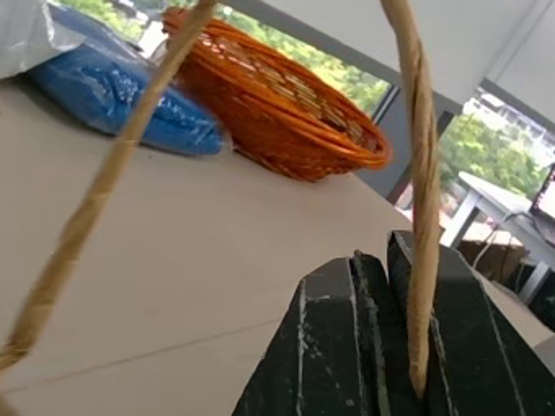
Depth reading at the spot at pixel [348, 108], in metres? Number only.
0.753
depth of the spot at pixel [190, 366]
(in metres) Number only.
0.297
Is the spot at pixel [348, 291] in front of the spot at pixel [268, 22], as seen from the camera? Reply YES or NO.
YES
The spot at pixel [110, 70] vs the spot at pixel [116, 340], which is nearer the lens?
spot at pixel [116, 340]
what is distance of the spot at pixel [281, 64] to the camera
(in metres) Number only.
0.767
